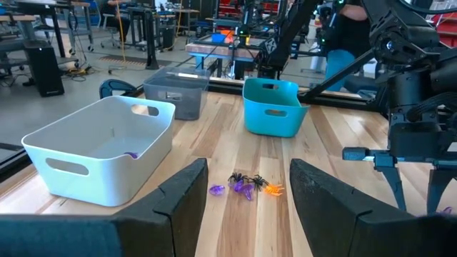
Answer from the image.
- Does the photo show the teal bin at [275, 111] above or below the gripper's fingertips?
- above
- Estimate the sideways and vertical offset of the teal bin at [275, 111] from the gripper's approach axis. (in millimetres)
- 87 millimetres right / 78 millimetres down
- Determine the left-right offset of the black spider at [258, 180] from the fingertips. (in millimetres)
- 34 millimetres right
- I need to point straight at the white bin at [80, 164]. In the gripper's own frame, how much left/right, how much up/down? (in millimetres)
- 197 millimetres left / 81 millimetres down
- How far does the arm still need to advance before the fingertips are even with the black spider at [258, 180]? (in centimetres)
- 22.6 centimetres
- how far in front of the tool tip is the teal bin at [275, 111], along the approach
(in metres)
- 0.394 metres
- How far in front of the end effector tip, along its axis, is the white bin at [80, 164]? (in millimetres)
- 156 millimetres
